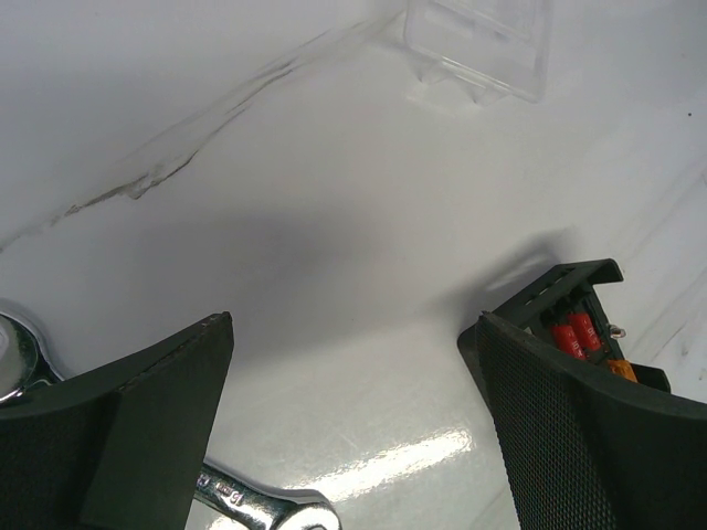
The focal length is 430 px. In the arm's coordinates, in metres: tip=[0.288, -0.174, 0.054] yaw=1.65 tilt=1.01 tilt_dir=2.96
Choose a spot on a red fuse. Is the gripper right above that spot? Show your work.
Red fuse: at (580, 320)
Spot straight below the gripper: (299, 315)
Gap right in the picture ≈ 0.131 m
Gap up in the picture ≈ -0.003 m
Picture right, in the arm's axes = (cos(yaw), sin(yaw)) = (cos(1.65), sin(1.65)) = (-0.079, 0.997)
Picture up, in the arm's axes = (-sin(yaw), cos(yaw)) = (-0.997, -0.079)
Move = gap right * picture right + gap up * picture up = 0.131 * (-0.079, 0.997) + (-0.003) * (-0.997, -0.079) = (-0.007, 0.131) m
Goal = tip + move = (0.288, -0.174) + (-0.007, 0.131) = (0.281, -0.043) m
Length of the move = sqrt((-0.007)^2 + 0.131^2) = 0.131 m
Lined up (within 0.02 m)? 0.131 >= 0.02, so no
